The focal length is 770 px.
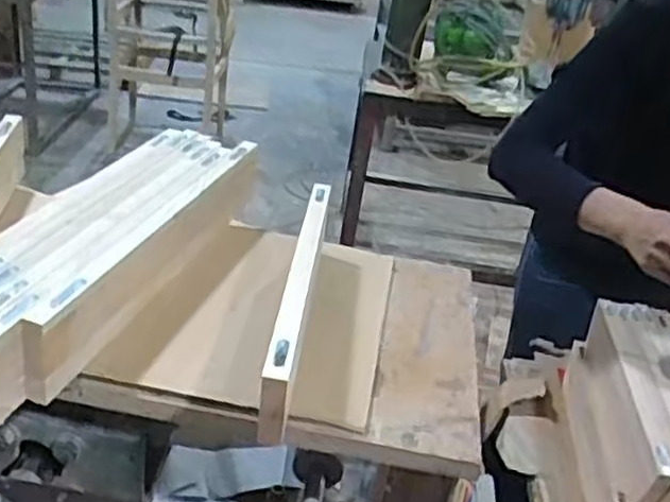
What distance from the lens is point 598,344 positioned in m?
1.143

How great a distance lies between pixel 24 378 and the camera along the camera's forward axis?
589 mm

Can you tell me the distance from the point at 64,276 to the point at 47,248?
4.5 cm

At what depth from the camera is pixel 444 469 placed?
2.030ft

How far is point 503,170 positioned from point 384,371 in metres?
0.464

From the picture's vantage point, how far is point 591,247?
47.69 inches

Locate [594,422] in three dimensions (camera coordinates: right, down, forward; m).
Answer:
(0.342, 0.228, 1.047)

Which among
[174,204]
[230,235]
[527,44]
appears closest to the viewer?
[174,204]

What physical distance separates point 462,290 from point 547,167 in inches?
10.91

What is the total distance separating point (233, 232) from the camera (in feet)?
2.996

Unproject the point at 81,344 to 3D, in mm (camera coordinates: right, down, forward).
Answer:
(-208, 77, 619)

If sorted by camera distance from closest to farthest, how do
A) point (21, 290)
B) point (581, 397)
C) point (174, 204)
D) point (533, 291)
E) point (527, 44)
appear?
point (21, 290) < point (174, 204) < point (581, 397) < point (533, 291) < point (527, 44)

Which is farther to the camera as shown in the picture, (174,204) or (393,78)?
(393,78)

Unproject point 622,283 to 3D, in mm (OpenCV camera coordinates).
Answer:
(458, 53, 1269)

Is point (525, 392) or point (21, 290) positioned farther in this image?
point (525, 392)

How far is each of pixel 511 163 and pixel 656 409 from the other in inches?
14.32

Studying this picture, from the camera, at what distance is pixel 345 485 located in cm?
82.9

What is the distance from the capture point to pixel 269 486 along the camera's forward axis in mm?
809

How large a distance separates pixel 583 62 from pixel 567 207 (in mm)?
211

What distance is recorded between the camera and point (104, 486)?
70.0cm

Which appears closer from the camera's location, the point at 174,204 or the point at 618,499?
the point at 174,204

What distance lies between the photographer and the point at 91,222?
70.7cm

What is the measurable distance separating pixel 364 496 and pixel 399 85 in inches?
68.61
